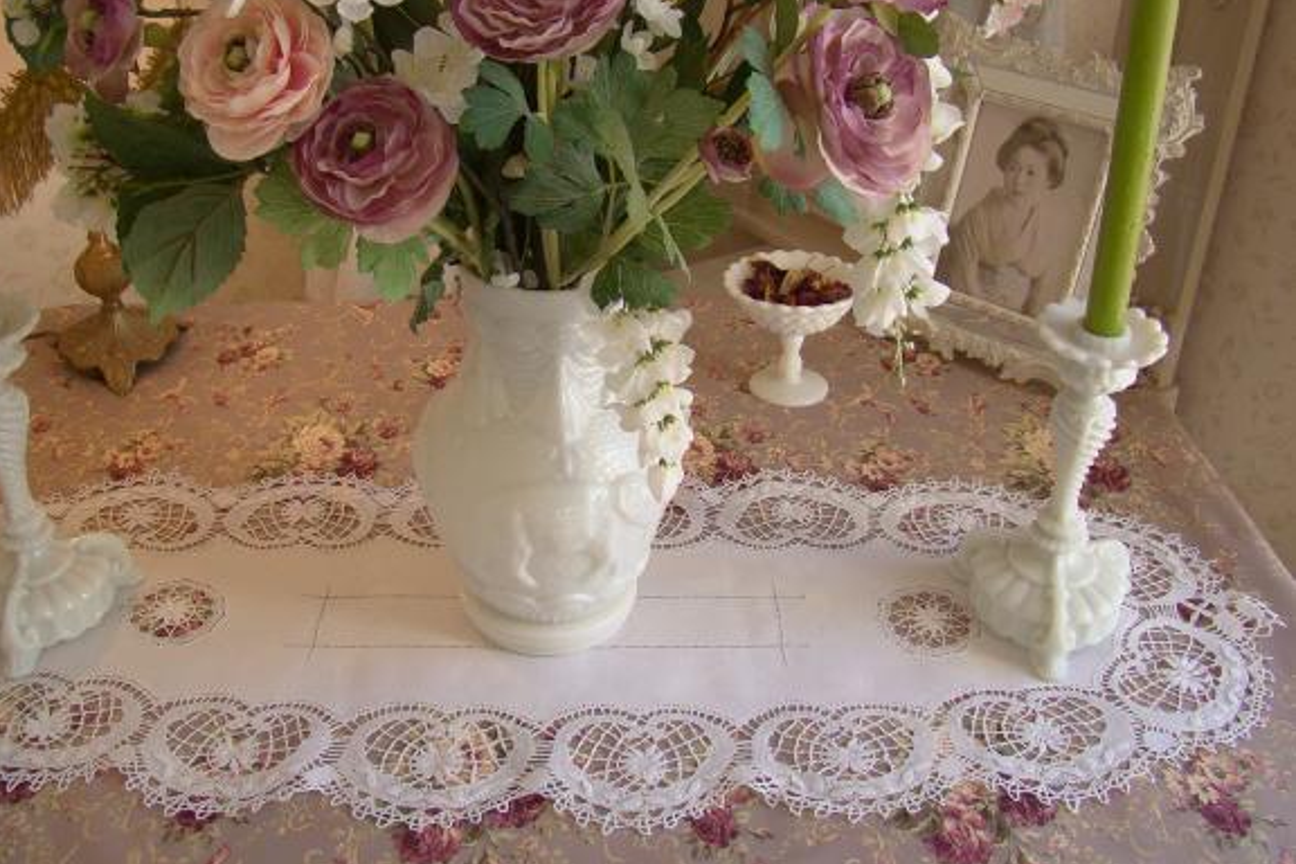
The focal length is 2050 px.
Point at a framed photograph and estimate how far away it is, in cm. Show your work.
Location: (1029, 187)
Opposite edges: (988, 363), (1060, 57)
Size in the image = √((1060 − 988)² + (363 − 57)²) = 314 px
True size ≈ 19.7 cm
Depth = focal length × true size ÷ size in the image = 2050 × 19.7 ÷ 314 = 128.6 cm
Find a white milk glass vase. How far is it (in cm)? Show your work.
Location: (536, 473)
Opposite edges: (514, 289), (559, 649)
Size in the image = √((559 − 514)² + (649 − 289)²) = 363 px
True size ≈ 17.8 cm
Depth = focal length × true size ÷ size in the image = 2050 × 17.8 ÷ 363 = 100.5 cm
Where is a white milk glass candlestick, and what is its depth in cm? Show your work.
Location: (1056, 543)
Opposite edges: (1038, 673), (1132, 313)
Size in the image = √((1132 − 1038)² + (673 − 313)²) = 372 px
True size ≈ 19.0 cm
Depth = focal length × true size ÷ size in the image = 2050 × 19.0 ÷ 372 = 104.7 cm
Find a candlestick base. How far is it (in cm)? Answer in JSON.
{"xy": [28, 543], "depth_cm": 106.5}
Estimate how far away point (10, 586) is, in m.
1.055
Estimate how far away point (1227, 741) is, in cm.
99.7
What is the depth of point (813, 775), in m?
0.981
